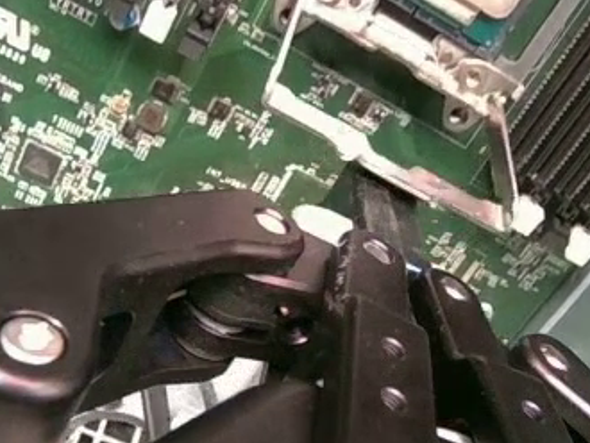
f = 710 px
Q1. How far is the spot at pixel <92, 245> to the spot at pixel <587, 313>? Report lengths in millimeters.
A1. 177 mm

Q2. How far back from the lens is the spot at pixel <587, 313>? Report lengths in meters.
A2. 0.218 m

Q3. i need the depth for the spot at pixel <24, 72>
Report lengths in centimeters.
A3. 20.6 cm

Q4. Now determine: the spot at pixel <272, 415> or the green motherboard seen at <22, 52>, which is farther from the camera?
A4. the green motherboard seen at <22, 52>

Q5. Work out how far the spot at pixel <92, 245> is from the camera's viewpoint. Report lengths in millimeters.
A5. 88 mm

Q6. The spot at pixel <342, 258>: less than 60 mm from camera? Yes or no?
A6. no

